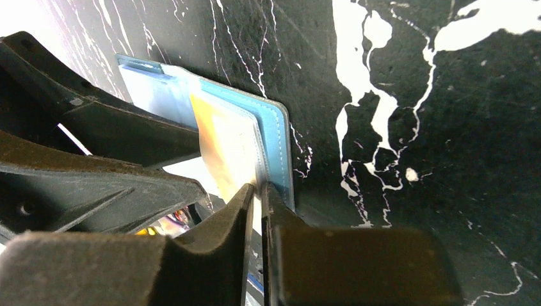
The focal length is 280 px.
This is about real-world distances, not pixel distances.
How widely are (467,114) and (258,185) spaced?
10.2 centimetres

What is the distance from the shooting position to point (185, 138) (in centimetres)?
17.5

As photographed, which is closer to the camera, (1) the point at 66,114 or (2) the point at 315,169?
(2) the point at 315,169

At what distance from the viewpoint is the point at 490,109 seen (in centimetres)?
6.1

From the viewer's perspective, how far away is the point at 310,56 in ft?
0.297

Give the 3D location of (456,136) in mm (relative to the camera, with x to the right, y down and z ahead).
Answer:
(47, -4, 69)

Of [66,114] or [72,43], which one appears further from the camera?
[72,43]

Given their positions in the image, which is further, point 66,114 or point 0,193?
point 66,114

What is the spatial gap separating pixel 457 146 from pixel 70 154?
6.01 inches

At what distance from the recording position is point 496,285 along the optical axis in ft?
0.266

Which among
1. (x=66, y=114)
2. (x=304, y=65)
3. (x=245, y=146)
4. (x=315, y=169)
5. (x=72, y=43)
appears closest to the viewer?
(x=304, y=65)

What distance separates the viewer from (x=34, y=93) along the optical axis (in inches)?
6.07

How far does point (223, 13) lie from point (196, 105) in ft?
0.199

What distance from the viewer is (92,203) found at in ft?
0.448

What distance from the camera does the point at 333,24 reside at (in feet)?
0.258

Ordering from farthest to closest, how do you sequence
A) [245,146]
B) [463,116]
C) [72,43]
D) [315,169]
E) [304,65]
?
1. [72,43]
2. [245,146]
3. [315,169]
4. [304,65]
5. [463,116]

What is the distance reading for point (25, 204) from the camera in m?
0.129

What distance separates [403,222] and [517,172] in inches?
1.58

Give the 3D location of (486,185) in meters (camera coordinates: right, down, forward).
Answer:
(0.055, 0.008, 0.069)

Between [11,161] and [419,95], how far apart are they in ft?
0.494

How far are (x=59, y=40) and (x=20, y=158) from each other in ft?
1.434

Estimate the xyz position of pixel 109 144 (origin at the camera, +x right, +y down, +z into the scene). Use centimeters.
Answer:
(-10.1, -0.5, 17.3)

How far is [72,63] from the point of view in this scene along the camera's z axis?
461 mm
